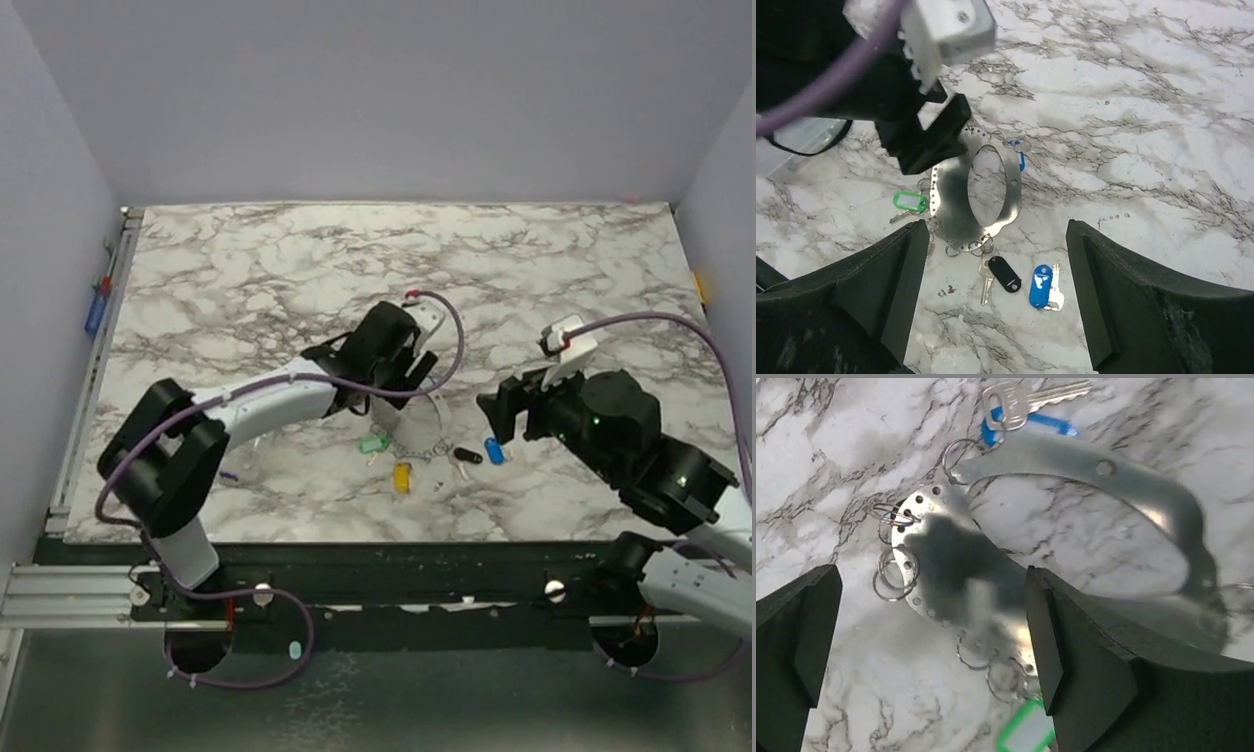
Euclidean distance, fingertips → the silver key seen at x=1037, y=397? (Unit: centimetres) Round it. 11 cm.
